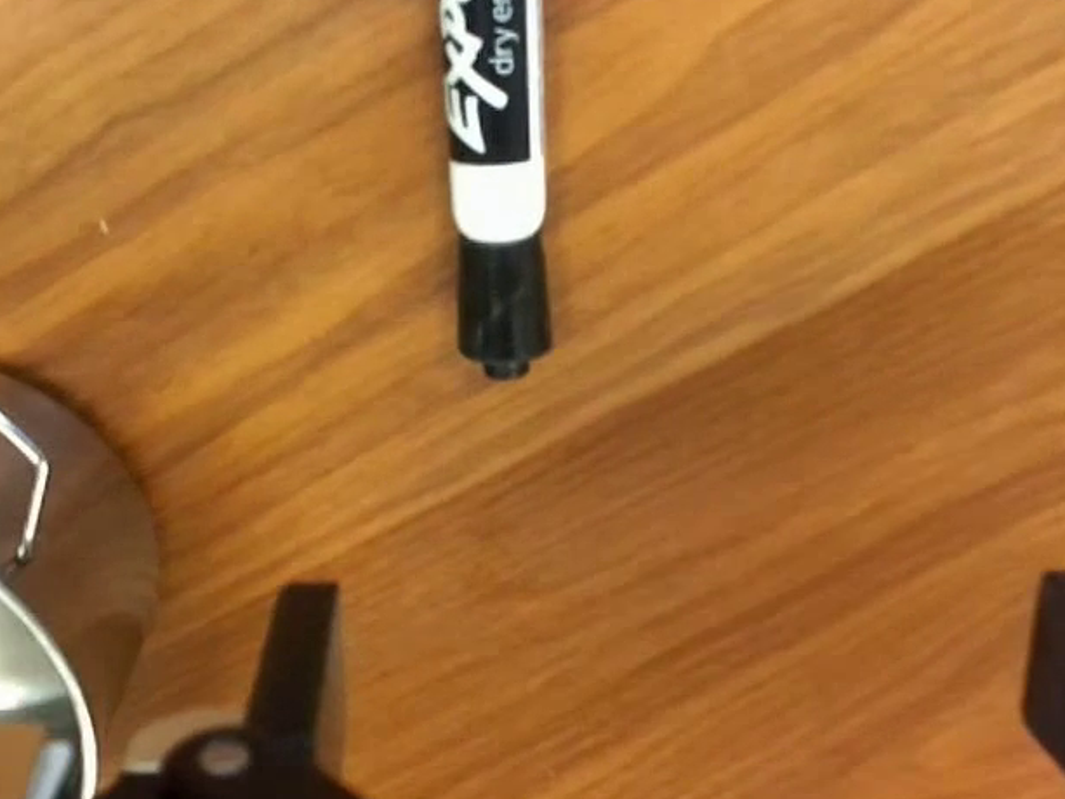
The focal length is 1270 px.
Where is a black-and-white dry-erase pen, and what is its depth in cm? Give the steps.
Pixel: (482, 51)
Opposite edges: (445, 115), (543, 112)
Span in the image = sqrt((543 - 445)^2 + (115 - 112)^2) = 98 px
Real span: about 1.7 cm
Depth = focal length * real span / span in the image = 1270 * 1.7 / 98 = 22.0 cm
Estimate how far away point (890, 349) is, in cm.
26.1
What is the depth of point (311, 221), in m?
0.25
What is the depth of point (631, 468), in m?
0.28
